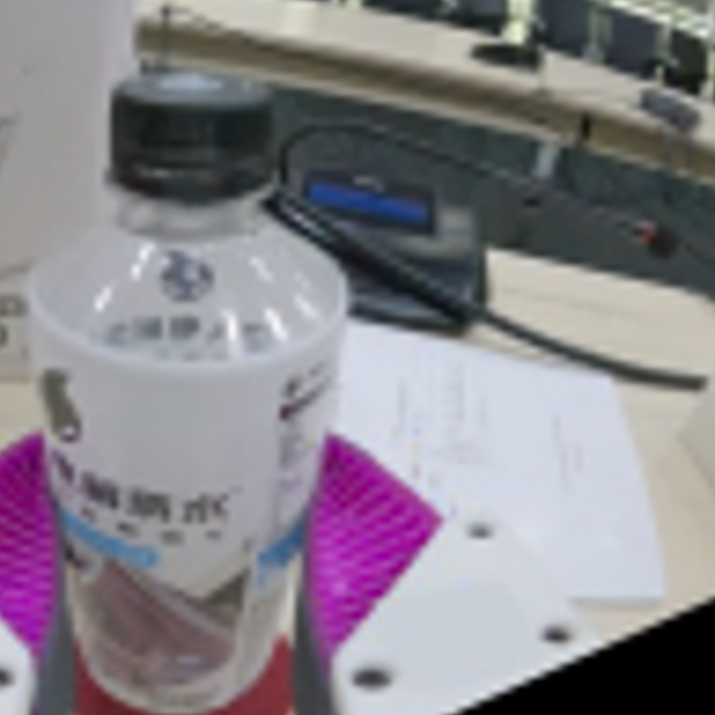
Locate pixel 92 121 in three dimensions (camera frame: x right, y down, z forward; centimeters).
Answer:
(-11.1, -9.8, 24.2)

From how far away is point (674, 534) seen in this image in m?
0.352

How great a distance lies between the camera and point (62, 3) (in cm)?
20.3

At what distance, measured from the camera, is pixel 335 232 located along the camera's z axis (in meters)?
0.469

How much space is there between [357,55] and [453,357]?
48.53 inches

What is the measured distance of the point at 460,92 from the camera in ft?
4.848

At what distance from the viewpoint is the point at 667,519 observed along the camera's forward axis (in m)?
0.361

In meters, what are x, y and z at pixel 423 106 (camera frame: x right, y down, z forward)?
(0.182, -0.602, 1.509)

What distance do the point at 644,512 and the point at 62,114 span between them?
38.9 centimetres

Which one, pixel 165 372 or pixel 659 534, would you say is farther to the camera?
pixel 659 534

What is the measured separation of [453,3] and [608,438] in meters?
4.585

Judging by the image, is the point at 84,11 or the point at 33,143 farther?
the point at 33,143

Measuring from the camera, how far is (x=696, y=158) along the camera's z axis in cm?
152.2

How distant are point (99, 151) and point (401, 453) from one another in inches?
8.99

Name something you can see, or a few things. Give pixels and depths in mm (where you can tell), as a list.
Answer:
- counter [600,328]: 538 mm
- water bottle [187,453]

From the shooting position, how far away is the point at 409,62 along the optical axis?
57.23 inches

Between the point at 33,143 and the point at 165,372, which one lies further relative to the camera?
the point at 33,143

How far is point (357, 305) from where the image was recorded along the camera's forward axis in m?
0.462
